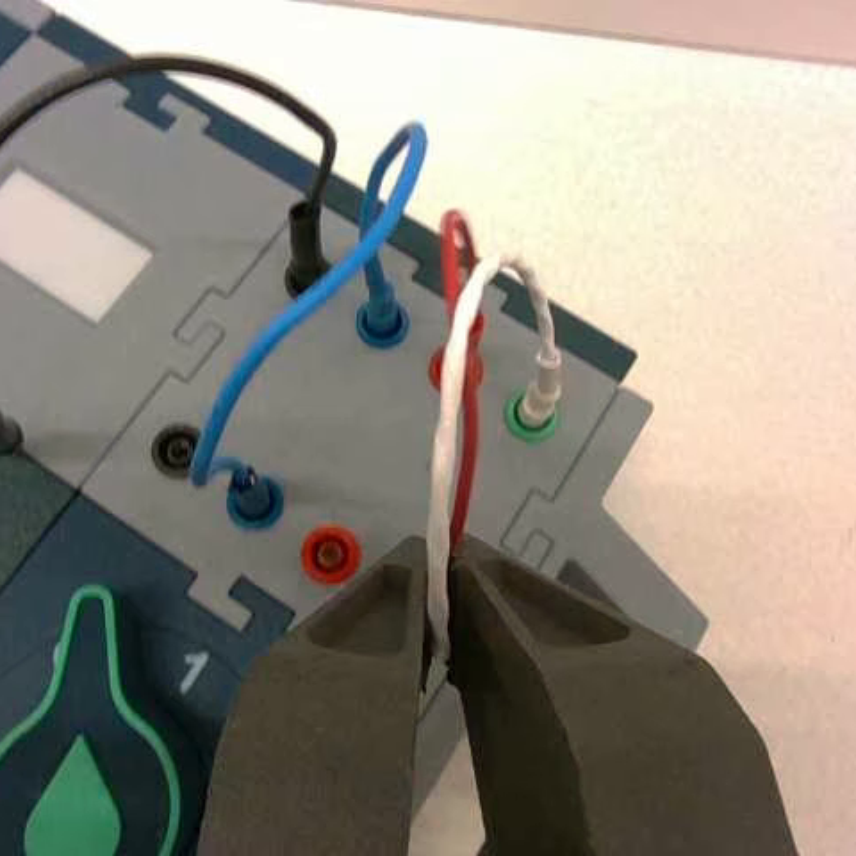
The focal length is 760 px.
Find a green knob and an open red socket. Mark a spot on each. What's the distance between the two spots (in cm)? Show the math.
Green knob: at (79, 785), depth ≈ 15.0 cm
Open red socket: at (330, 555), depth ≈ 18.4 cm
Offset across the image ≈ 6.2 cm
Depth offset = 18.4 − 15.0 = 3.4 cm
Straight-line distance = √(offset across the image² + depth offset²) = √(6.2² + 3.4²) = 7.1 cm
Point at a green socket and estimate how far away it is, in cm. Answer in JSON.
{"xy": [532, 416], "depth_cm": 18.9}
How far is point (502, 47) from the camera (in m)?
0.33
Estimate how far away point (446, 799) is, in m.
0.25
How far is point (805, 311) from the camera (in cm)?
30.3
